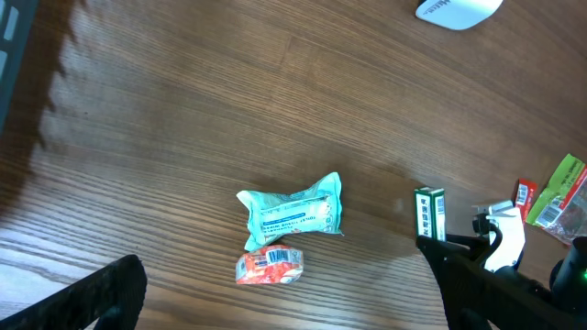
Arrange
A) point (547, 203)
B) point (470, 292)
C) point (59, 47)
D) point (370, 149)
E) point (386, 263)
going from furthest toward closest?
point (547, 203), point (386, 263), point (370, 149), point (59, 47), point (470, 292)

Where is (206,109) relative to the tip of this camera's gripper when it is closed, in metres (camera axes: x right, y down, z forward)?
(-0.099, -0.097, 0.242)

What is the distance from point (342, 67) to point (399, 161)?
0.496 feet

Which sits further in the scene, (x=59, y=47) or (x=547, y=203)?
(x=547, y=203)

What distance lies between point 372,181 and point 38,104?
38.8cm

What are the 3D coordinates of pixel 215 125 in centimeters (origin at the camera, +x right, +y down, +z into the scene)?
(-9.0, -4.6, 34.1)

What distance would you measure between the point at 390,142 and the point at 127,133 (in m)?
0.322

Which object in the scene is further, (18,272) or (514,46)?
(514,46)

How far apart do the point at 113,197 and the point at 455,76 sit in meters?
0.469

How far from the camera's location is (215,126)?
0.341 m

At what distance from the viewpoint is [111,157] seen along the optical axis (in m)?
0.316

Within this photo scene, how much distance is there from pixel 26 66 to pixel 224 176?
21.9 centimetres

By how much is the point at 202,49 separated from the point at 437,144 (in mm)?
338

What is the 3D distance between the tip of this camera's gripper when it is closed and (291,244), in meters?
0.295

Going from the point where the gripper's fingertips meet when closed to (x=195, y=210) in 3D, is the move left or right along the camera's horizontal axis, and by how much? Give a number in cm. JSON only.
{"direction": "left", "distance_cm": 11.4}

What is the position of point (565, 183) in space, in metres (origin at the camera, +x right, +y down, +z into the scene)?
(0.454, 0.030, 0.495)

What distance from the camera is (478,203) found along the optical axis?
0.463 metres

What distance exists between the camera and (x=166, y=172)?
332mm

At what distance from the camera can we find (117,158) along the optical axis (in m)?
0.317

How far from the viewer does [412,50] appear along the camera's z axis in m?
0.401

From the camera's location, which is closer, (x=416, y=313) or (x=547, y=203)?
(x=416, y=313)

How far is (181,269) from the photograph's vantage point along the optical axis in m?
0.348

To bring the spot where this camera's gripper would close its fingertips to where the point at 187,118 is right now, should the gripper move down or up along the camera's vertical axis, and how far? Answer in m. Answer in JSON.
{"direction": "up", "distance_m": 0.086}

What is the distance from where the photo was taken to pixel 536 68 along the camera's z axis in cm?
46.6

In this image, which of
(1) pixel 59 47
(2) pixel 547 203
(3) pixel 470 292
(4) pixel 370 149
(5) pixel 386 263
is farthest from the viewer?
(2) pixel 547 203

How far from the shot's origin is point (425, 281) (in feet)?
1.479

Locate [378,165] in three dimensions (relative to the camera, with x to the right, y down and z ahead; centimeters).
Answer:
(11.3, 0.0, 40.6)
